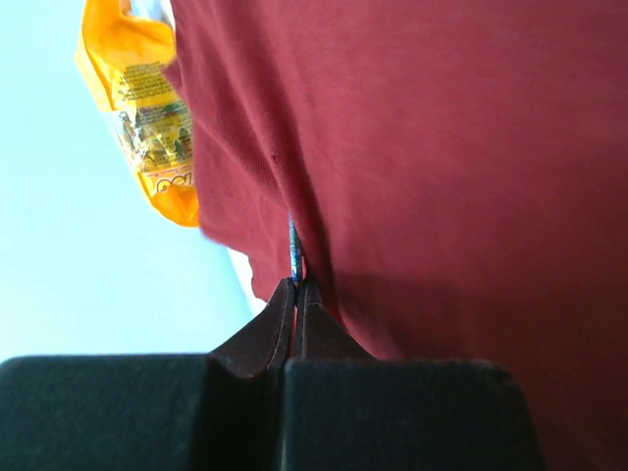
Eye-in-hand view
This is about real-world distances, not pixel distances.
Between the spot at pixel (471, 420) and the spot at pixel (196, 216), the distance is 353 millimeters.
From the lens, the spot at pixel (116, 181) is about 484 millimeters away.
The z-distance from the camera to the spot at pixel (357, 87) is 94 millimeters.
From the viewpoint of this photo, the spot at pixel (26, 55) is 425 millimeters away.
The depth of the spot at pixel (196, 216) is 359 millimeters.
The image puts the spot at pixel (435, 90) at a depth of 74 millimeters.
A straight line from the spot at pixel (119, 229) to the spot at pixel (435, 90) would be 507 millimeters long.
